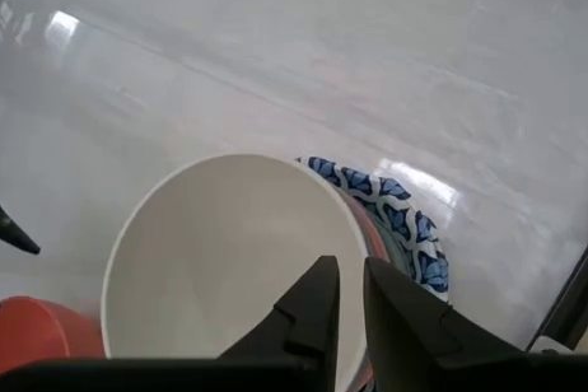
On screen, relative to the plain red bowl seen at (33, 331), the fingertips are higher.
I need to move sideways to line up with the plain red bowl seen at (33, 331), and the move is 27.1 cm to the left.
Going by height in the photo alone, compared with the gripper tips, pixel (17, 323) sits lower.
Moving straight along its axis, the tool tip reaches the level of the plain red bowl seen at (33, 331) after 23.0 cm.
